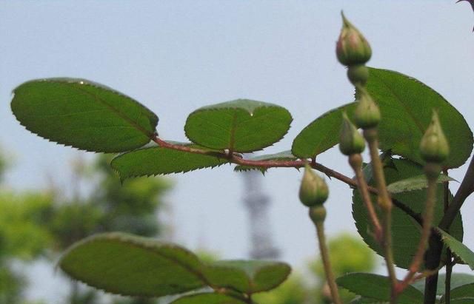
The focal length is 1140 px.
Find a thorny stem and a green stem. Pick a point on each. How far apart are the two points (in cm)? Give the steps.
Thorny stem: at (286, 165), depth ≈ 45.6 cm
Green stem: at (426, 225), depth ≈ 34.0 cm
Offset in the image plane ≈ 4.0 cm
Depth offset = 45.6 − 34.0 = 11.6 cm
Total distance = √(offset in the image plane² + depth offset²) = √(4.0² + 11.6²) = 12.3 cm
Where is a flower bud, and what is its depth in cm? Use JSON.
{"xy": [352, 45], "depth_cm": 36.1}
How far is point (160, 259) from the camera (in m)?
0.348
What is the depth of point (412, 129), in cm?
47.7
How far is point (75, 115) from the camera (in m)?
0.420
